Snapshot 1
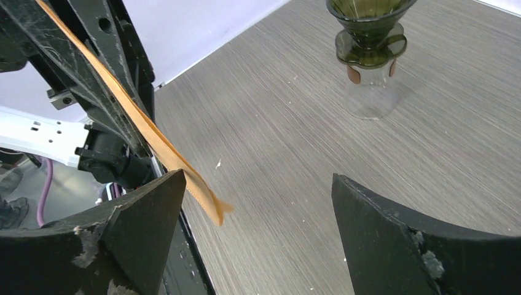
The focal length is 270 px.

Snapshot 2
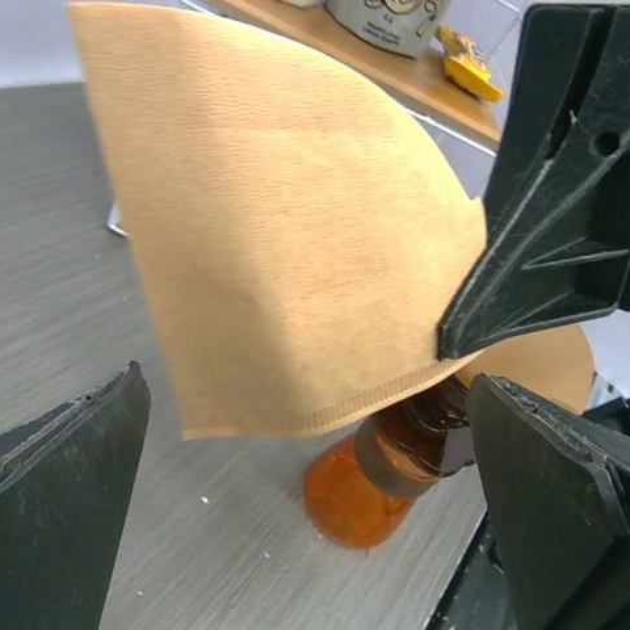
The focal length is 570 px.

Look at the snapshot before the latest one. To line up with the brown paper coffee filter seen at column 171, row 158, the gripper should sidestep left.
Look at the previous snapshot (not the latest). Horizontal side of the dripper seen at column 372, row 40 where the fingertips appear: left
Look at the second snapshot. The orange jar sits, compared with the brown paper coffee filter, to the right in the photo.
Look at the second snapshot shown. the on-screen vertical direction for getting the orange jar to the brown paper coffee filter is up
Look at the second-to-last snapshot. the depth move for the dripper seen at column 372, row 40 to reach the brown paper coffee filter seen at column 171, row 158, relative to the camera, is closer
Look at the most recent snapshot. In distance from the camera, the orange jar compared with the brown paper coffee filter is farther.
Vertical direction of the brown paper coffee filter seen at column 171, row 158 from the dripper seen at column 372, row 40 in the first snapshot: down
